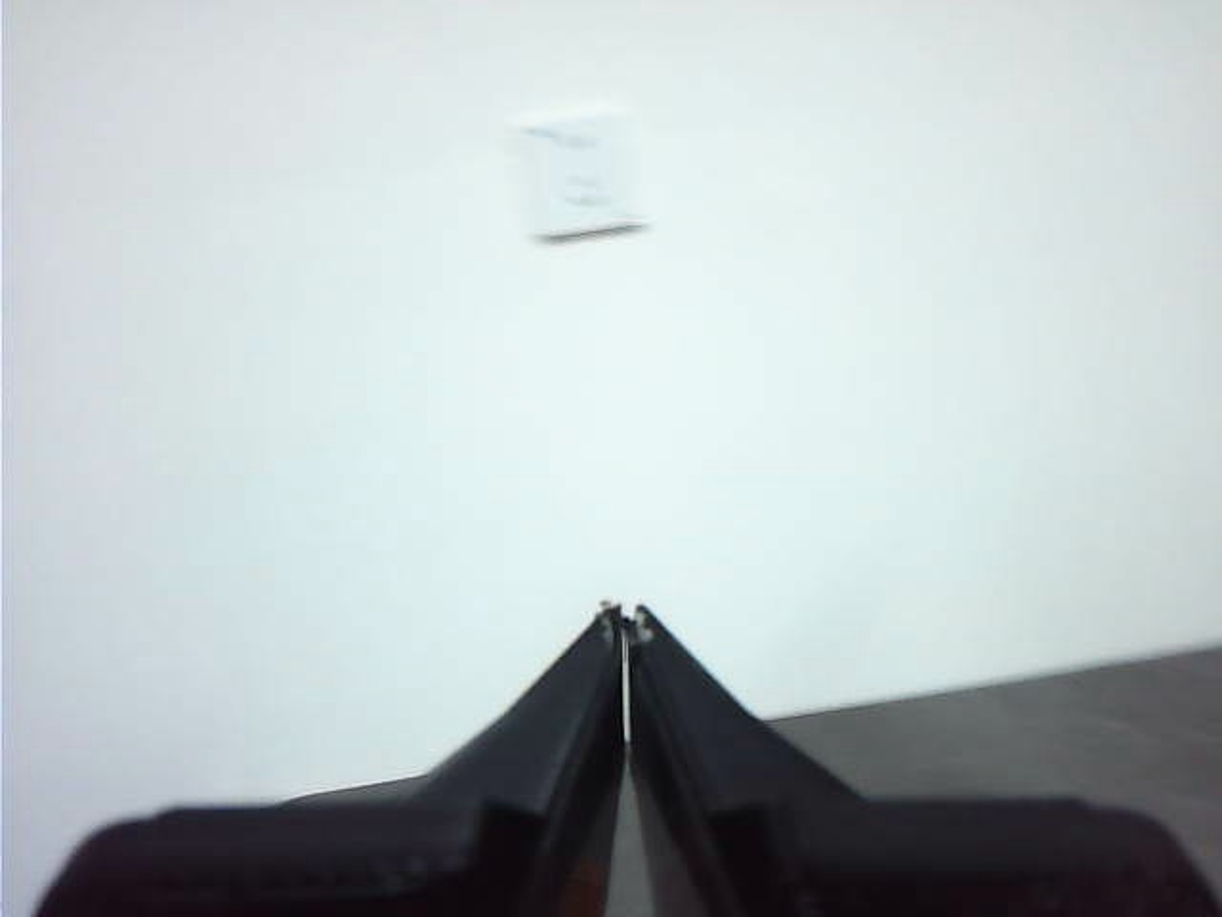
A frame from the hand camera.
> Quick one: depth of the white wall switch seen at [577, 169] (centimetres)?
From the viewpoint of this photo, the white wall switch seen at [577, 169] is 74.0 cm away.
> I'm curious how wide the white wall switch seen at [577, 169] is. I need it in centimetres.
A grasp on the white wall switch seen at [577, 169] requires a jaw opening of about 9.1 cm.
